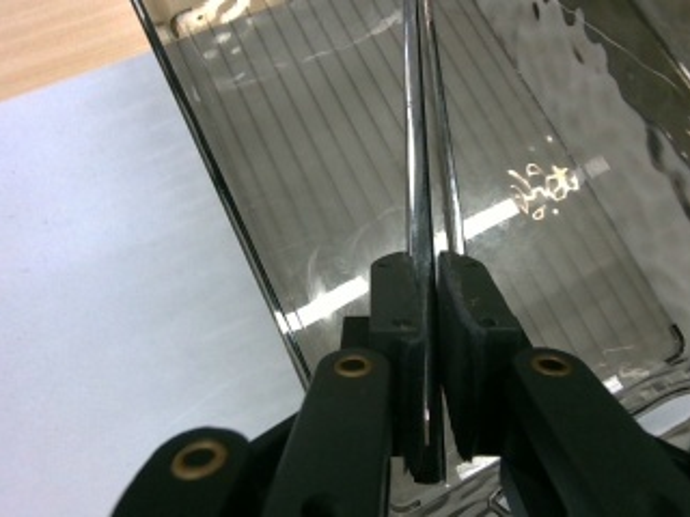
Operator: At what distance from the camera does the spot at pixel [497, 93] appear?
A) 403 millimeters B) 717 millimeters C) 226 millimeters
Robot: C) 226 millimeters
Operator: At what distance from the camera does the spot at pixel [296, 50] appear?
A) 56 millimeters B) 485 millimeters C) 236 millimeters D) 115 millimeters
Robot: C) 236 millimeters
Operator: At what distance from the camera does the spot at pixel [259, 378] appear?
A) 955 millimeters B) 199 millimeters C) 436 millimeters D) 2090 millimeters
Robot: B) 199 millimeters
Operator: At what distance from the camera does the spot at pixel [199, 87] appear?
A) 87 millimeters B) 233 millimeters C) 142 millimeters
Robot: B) 233 millimeters
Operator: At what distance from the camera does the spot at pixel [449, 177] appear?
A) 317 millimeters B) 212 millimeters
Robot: B) 212 millimeters
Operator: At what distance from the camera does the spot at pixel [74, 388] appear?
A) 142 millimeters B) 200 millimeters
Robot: B) 200 millimeters
